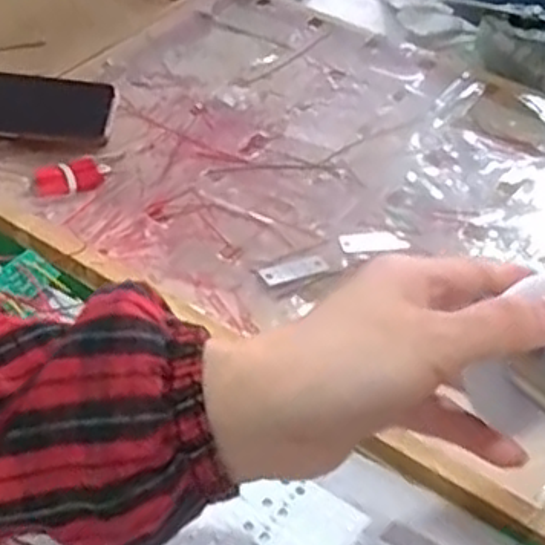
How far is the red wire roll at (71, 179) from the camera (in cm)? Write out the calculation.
Opposite edges: (33, 187), (110, 168)
Physical span ≈ 5.9 cm
Span in pixels = sqrt((110 - 33)^2 + (187 - 168)^2) = 79 px
Focal length ≈ 890 px
Distance from the camera = focal length * physical span / span in pixels = 890 * 5.9 / 79 = 66.5 cm
